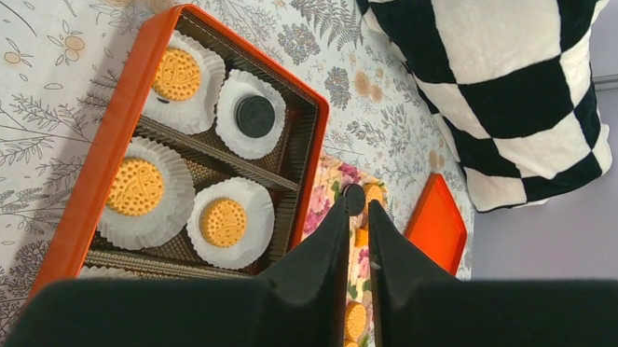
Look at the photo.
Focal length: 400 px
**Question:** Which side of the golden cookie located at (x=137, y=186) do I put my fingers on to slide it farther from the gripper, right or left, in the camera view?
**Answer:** right

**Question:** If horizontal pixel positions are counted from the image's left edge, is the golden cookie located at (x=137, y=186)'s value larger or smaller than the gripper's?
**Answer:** smaller

